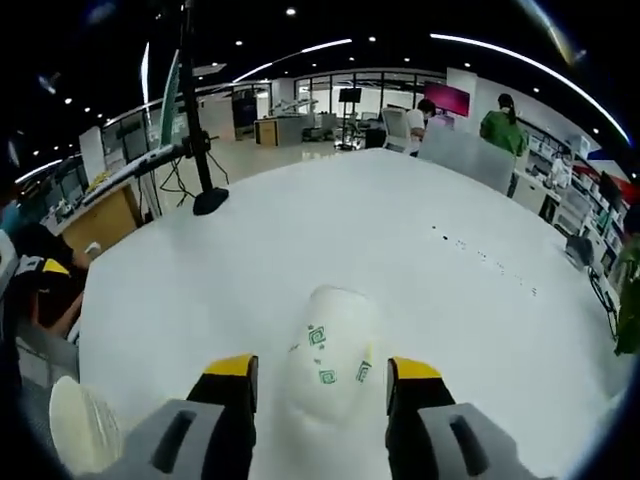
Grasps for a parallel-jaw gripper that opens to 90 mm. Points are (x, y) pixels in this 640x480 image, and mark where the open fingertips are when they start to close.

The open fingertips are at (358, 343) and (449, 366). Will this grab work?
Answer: No

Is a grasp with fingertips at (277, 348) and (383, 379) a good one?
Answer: Yes

